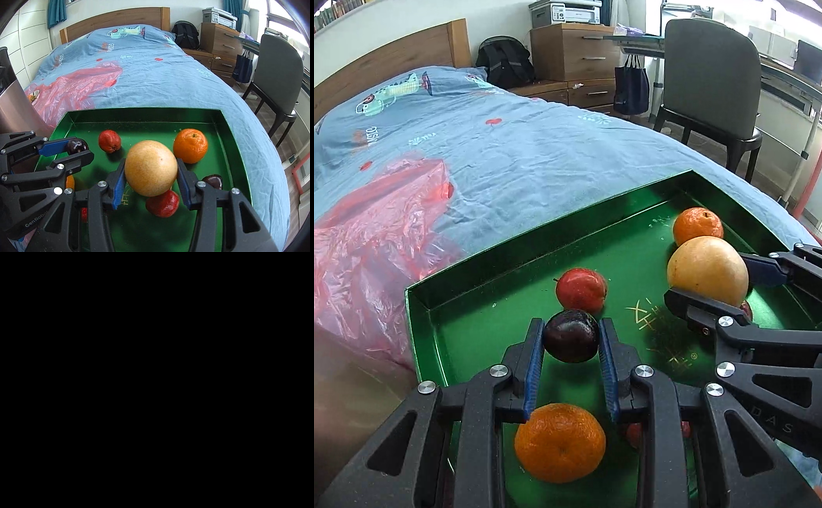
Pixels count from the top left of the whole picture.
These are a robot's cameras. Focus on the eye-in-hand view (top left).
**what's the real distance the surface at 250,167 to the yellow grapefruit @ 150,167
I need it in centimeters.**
15.6 cm

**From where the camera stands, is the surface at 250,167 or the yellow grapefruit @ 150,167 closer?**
The yellow grapefruit @ 150,167

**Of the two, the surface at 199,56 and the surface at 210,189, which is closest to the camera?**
The surface at 210,189

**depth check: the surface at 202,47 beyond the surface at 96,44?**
Yes

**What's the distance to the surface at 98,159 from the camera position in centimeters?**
16.4 cm

